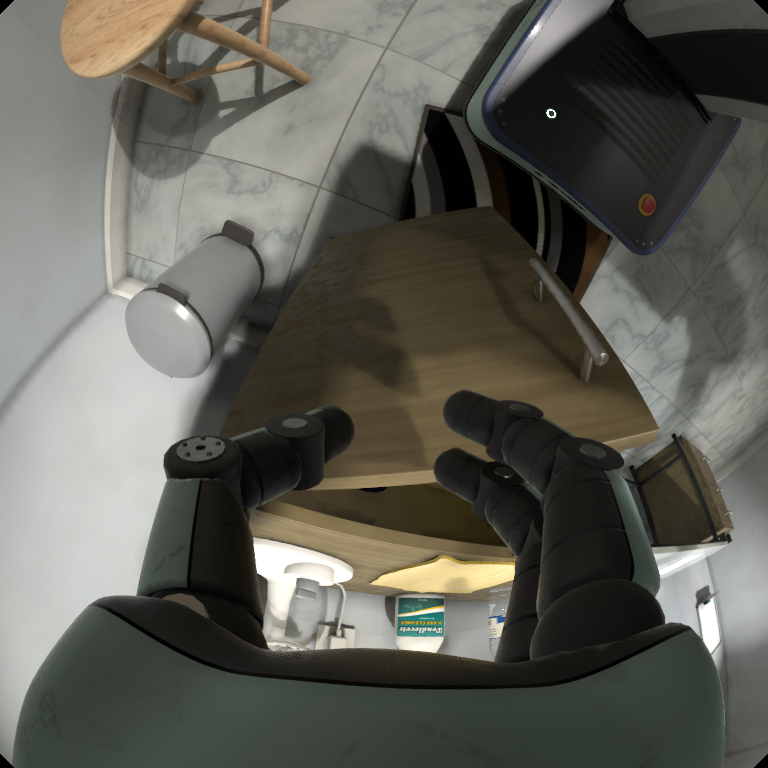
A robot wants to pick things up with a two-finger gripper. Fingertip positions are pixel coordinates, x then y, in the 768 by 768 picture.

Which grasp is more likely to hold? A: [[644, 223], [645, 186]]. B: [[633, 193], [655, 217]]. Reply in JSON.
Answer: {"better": "A", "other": "slips"}

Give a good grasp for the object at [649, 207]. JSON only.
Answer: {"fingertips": [[643, 217], [651, 192]]}

